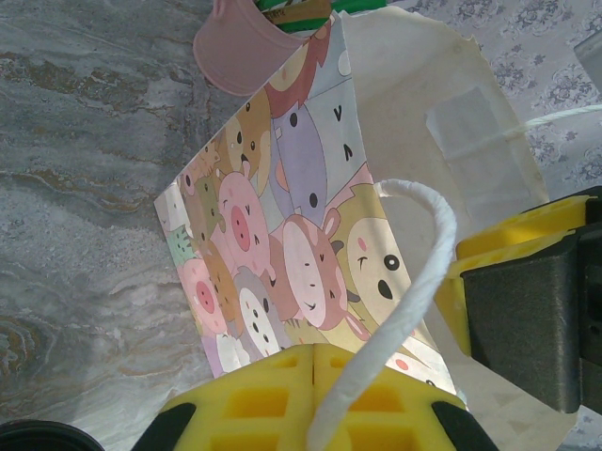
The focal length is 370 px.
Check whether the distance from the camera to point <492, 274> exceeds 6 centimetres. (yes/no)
Yes

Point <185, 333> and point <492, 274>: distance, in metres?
About 0.28 metres

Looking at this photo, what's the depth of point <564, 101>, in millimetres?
About 504 millimetres

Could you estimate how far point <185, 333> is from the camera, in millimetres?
About 334 millimetres

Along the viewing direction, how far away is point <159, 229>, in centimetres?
About 34 centimetres

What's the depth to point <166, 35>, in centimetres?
About 40 centimetres

